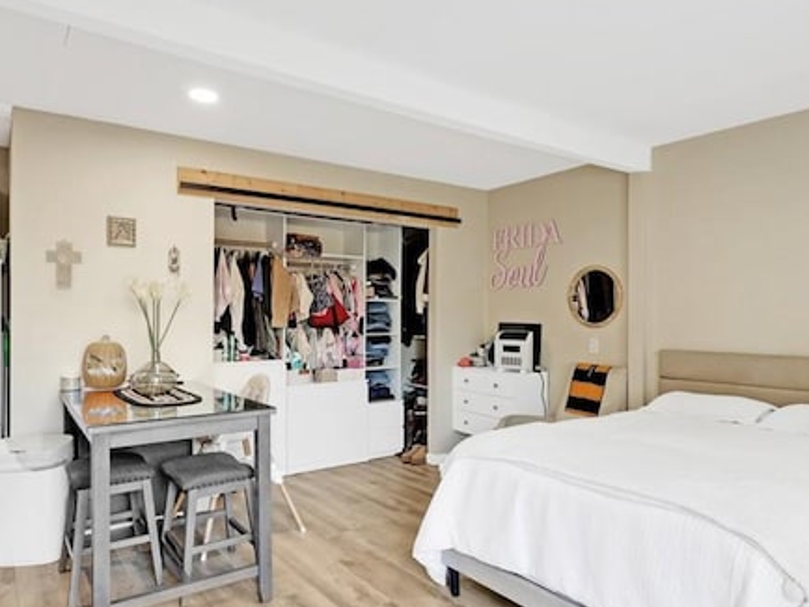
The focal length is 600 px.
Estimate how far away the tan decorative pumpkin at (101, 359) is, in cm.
341.0
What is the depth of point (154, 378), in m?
3.320
